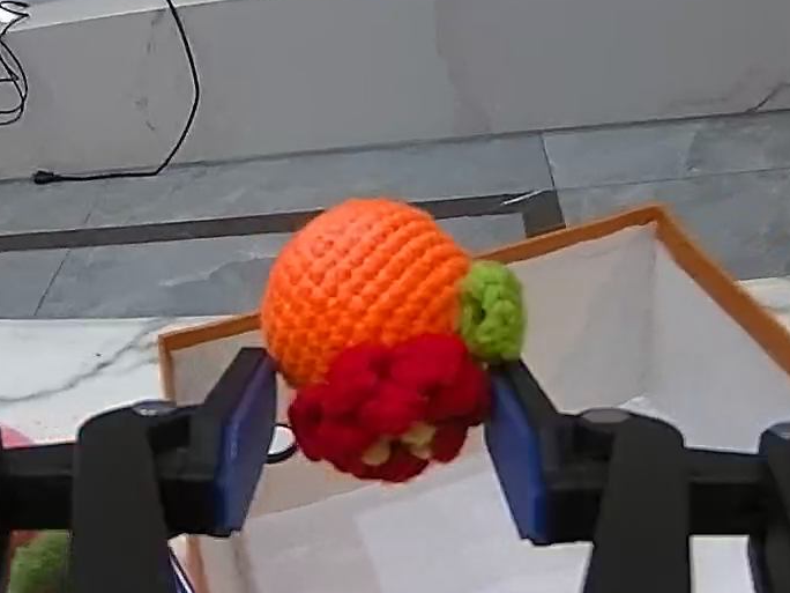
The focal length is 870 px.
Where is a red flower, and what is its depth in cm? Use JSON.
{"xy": [388, 410], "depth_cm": 12.0}
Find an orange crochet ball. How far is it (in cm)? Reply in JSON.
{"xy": [370, 275], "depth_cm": 13.5}
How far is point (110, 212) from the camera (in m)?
1.457
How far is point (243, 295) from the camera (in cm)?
121.8
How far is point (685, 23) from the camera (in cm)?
141.8
